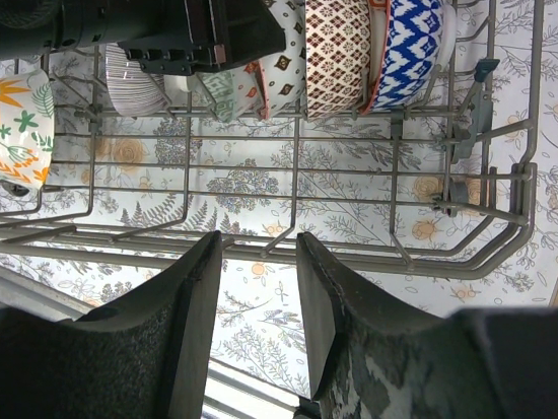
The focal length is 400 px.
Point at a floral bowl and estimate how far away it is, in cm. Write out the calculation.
Position in the image: (9, 119)
Endpoints: (10, 77), (10, 181)
Size in pixels = 181 - 77 = 104 px
True size: about 9.5 cm
Distance from the camera = focal length * true size / size in pixels = 400 * 9.5 / 104 = 36.5 cm
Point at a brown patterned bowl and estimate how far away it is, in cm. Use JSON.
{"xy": [336, 8], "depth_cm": 26.9}
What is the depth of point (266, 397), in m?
0.41
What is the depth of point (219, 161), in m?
0.42
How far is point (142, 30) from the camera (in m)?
0.20
